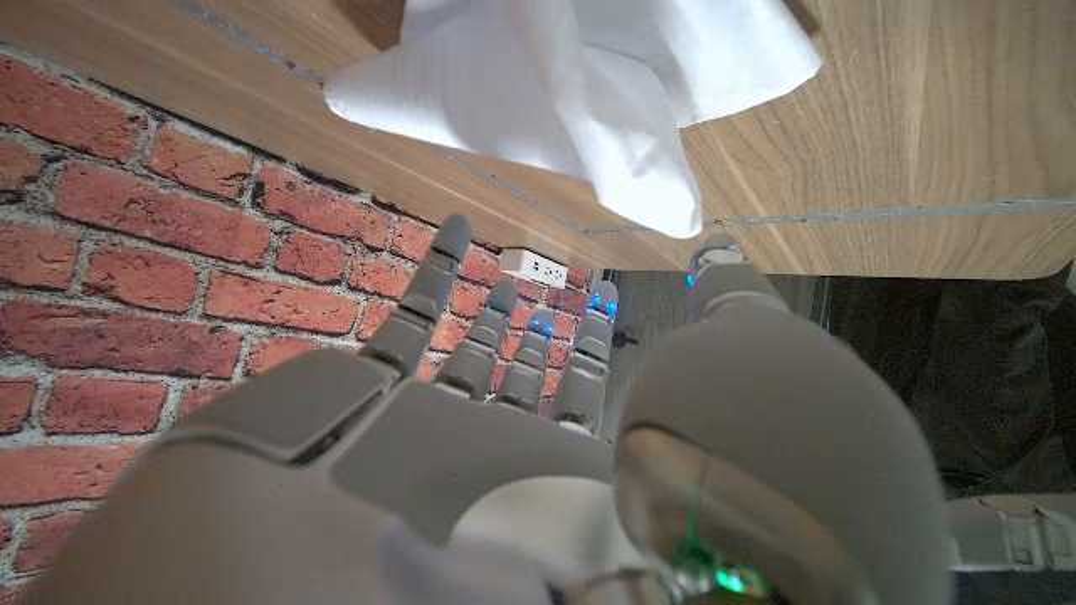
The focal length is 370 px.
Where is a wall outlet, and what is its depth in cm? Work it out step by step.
Position in the image: (525, 263)
Edge pixels: (500, 257), (565, 275)
Size in pixels = √((565 − 500)² + (275 − 257)²) = 67 px
Physical size ≈ 14.5 cm
Distance = focal length × physical size / size in pixels = 370 × 14.5 / 67 = 80.1 cm
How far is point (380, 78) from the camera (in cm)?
19.3
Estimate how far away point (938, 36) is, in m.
0.165
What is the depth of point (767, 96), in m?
0.193
